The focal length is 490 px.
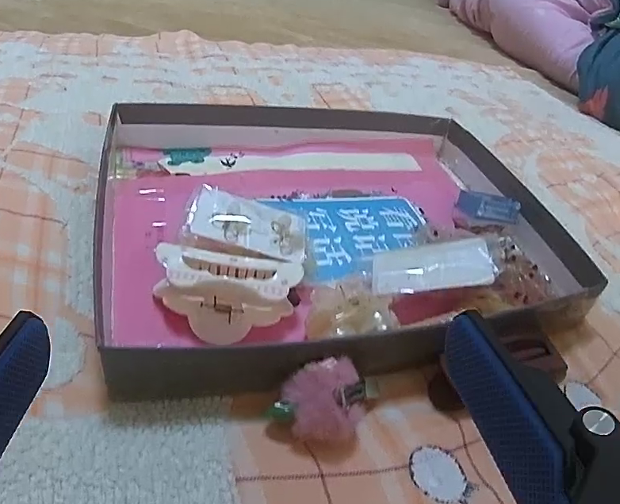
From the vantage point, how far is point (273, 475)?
0.18 meters

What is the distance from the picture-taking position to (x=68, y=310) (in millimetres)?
228

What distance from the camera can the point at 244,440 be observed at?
19.5 cm

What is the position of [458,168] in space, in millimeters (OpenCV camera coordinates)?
(135, -71, 423)

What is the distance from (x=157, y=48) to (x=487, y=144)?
39.3cm

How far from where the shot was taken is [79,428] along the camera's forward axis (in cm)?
17.9

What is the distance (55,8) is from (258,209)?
2.084ft

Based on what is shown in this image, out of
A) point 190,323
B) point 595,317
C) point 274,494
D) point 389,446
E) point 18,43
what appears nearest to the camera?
point 274,494

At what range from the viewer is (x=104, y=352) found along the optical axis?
0.18 m

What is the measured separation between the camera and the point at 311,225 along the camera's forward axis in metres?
0.32

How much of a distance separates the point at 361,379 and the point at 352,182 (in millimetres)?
199

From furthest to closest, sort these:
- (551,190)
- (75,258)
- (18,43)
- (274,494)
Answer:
(18,43) > (551,190) > (75,258) > (274,494)

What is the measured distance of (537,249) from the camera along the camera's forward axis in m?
0.34

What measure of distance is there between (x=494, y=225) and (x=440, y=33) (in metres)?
0.78

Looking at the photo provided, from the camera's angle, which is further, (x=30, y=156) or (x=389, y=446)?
(x=30, y=156)

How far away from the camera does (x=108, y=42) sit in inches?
20.32

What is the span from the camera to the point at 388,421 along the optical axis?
220 mm

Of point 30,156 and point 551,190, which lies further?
point 551,190

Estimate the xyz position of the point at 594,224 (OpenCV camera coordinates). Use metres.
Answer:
(0.270, -0.017, 0.407)

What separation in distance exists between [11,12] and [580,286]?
2.673 ft

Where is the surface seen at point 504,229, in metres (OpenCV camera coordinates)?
(0.147, -0.013, 0.349)

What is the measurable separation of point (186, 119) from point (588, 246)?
349mm

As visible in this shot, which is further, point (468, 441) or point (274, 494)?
point (468, 441)
